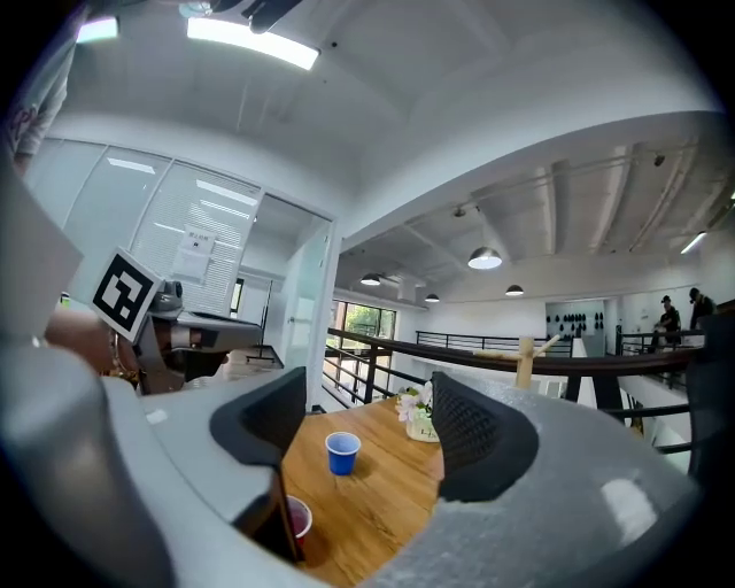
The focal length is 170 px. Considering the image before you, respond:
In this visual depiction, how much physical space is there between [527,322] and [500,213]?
3862mm

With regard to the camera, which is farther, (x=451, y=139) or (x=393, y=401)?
(x=451, y=139)

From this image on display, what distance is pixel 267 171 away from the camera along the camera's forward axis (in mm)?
1628

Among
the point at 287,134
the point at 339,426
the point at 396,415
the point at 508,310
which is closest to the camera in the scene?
the point at 339,426

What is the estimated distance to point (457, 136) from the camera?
3.516 ft

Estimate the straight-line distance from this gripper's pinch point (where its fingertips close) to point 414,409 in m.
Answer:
0.433

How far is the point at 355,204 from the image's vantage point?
2.230 m

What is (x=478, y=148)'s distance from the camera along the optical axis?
2.976ft

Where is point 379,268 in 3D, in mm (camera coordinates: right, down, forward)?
(409, -681, 6030)

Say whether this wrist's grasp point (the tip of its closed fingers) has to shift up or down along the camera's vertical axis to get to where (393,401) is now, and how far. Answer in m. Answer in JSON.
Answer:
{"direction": "down", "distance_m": 0.445}

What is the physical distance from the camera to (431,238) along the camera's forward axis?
4399 mm

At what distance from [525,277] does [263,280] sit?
26.396 feet

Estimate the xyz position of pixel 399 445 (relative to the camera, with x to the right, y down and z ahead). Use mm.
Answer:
(86, 437, 379)

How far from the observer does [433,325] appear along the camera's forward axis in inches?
284.48

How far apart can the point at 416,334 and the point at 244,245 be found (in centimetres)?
764.2

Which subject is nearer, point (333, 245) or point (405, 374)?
point (405, 374)

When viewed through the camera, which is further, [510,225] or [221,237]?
[510,225]

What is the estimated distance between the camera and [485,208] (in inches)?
119.52

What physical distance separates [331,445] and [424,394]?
300mm

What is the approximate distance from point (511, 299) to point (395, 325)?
15.408 feet

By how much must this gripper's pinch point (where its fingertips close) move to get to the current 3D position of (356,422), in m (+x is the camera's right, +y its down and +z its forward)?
(-0.030, 0.393, 0.382)

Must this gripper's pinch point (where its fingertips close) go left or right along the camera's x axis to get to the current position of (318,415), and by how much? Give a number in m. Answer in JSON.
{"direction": "left", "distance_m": 0.159}

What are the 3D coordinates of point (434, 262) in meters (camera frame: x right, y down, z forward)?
(2.334, -0.878, 5.798)

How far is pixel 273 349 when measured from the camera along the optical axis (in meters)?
4.067

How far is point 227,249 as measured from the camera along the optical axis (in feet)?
4.489

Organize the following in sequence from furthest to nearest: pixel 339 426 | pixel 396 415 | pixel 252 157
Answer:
pixel 252 157, pixel 396 415, pixel 339 426

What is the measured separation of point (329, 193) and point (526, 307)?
6539 mm
